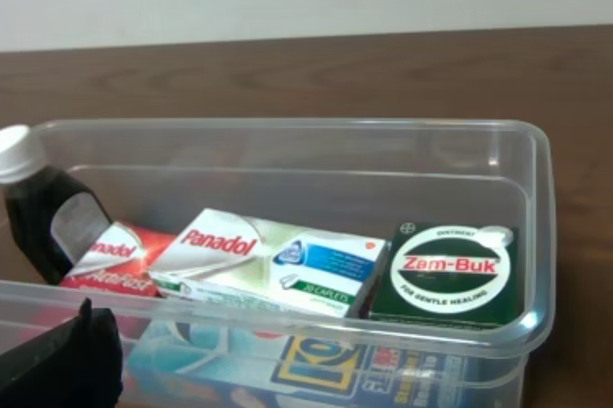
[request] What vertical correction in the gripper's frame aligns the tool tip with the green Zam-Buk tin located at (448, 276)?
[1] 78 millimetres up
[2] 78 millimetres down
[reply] 2
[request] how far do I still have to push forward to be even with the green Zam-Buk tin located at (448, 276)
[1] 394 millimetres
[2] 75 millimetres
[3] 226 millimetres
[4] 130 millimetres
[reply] 4
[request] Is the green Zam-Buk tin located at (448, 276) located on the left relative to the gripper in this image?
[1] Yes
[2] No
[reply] 2
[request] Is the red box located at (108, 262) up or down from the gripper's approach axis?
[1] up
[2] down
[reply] 2
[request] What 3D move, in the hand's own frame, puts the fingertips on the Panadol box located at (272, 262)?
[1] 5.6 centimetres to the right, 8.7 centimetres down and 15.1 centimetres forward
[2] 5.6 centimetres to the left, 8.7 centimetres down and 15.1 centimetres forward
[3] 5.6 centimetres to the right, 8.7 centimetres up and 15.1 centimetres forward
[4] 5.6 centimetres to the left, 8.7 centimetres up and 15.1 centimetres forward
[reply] 2
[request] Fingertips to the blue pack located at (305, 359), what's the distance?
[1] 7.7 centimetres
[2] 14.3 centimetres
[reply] 2
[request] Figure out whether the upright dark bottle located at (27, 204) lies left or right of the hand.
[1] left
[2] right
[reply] 1
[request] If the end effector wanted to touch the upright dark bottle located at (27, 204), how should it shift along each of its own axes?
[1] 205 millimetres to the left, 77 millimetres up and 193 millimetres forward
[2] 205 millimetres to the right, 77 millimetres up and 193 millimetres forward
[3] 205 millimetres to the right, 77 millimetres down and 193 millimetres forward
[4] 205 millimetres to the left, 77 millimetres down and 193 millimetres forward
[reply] 4
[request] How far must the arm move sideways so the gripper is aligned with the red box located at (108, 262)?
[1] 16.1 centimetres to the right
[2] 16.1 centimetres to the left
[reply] 2
